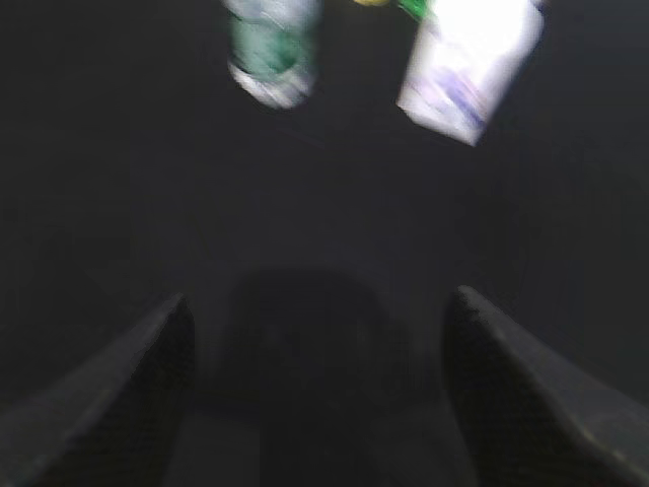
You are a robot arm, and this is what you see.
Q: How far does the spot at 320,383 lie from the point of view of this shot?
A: about 26.7cm
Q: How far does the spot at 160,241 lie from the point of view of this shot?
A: about 30.6cm
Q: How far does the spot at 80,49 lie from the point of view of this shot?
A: about 38.0cm
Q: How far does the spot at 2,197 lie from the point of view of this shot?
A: about 31.9cm
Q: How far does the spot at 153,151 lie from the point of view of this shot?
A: about 33.8cm
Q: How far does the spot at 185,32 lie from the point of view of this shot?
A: about 39.1cm
